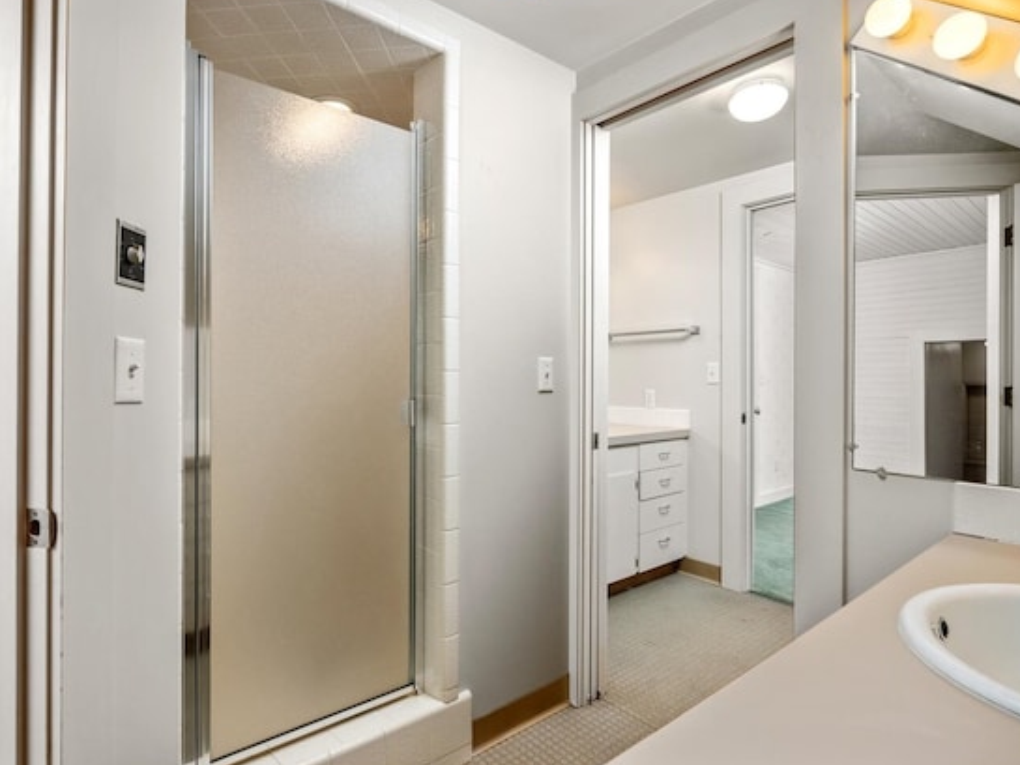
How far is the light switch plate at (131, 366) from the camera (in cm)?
93.0
